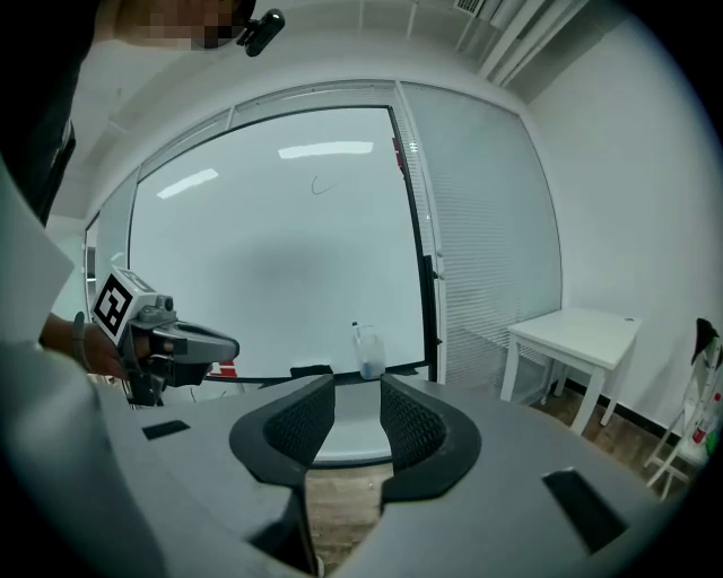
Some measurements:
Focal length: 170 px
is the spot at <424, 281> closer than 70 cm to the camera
Yes.
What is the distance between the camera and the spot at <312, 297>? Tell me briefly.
Roughly 45 cm.
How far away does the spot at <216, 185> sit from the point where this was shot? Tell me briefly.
Roughly 41 cm from the viewpoint.
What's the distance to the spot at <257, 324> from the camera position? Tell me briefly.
I'd say 44 cm.
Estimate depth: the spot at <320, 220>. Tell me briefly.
I'd say 44 cm.
